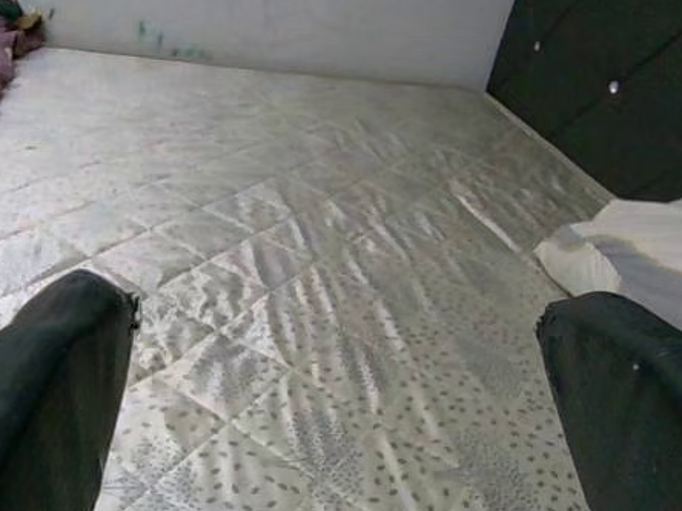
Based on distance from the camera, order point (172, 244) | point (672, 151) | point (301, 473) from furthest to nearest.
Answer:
point (672, 151)
point (172, 244)
point (301, 473)

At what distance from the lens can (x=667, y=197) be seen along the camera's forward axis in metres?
1.083

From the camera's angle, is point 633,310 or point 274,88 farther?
point 274,88

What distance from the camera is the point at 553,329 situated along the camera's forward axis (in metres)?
0.105

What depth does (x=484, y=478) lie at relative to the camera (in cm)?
56.6

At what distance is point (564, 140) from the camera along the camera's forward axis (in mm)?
1312

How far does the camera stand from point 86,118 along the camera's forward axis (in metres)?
1.018

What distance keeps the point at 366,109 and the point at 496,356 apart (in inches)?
29.30

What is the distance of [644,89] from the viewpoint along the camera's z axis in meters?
1.136

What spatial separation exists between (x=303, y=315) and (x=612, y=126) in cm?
78.8

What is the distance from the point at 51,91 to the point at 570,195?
3.094ft

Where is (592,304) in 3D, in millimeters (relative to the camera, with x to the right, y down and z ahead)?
(37, 7, 97)

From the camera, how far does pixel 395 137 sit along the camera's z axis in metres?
1.228

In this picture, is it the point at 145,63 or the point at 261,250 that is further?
the point at 145,63

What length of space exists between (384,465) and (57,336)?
1.695ft

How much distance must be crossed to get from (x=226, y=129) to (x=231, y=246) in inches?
14.82

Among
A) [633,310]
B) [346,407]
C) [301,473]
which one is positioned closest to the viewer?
[633,310]

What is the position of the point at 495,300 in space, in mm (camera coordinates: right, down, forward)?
(197, 58, 824)

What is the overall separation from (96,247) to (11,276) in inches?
4.16

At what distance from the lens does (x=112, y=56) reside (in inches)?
50.86

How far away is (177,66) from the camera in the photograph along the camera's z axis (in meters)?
1.319

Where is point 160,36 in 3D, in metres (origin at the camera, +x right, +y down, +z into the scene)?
(-0.387, -0.469, 1.333)
